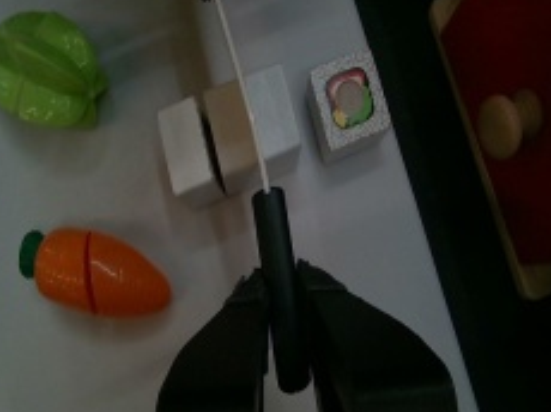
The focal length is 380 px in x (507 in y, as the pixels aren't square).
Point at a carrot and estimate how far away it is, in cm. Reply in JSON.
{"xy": [92, 271], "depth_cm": 24.2}
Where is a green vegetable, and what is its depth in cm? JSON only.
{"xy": [39, 68], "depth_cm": 25.3}
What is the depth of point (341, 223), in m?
0.265
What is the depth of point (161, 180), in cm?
27.8
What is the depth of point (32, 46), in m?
0.248
